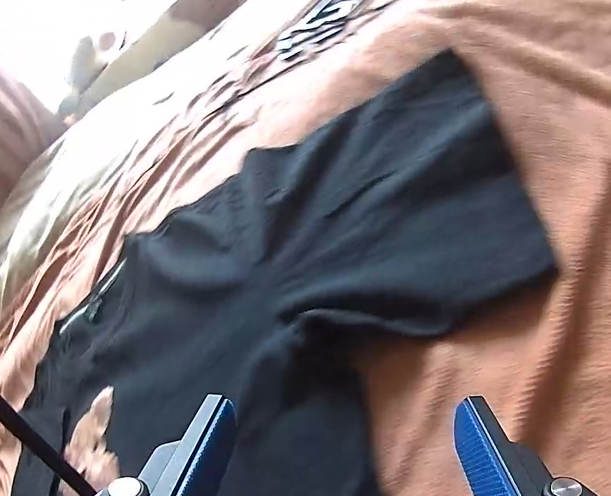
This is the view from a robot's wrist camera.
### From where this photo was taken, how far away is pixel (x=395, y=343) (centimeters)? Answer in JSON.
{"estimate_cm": 21.0}

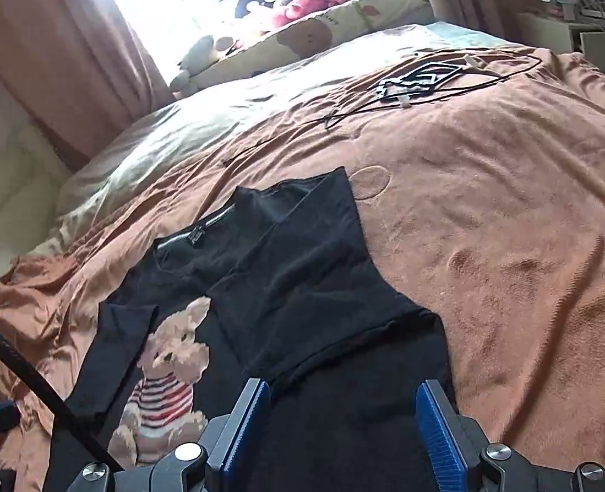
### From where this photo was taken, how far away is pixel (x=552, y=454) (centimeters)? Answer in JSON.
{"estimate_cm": 13.6}

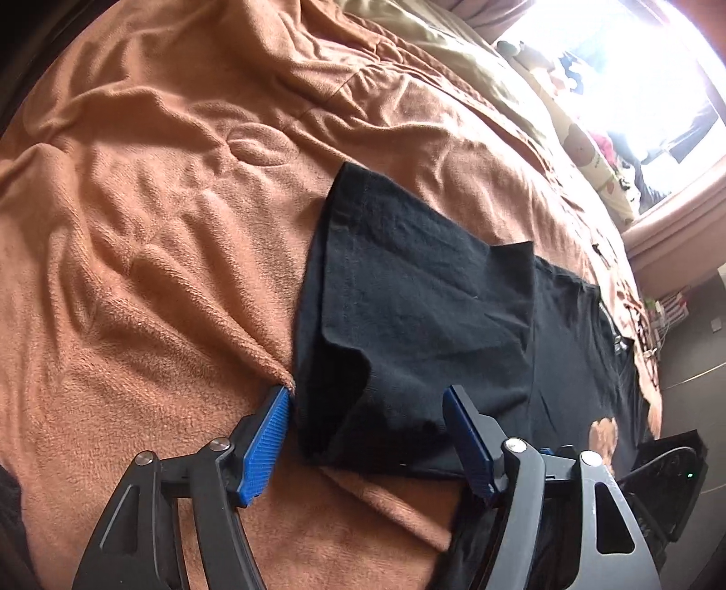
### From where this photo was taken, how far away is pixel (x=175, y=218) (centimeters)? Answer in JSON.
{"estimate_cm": 11.3}

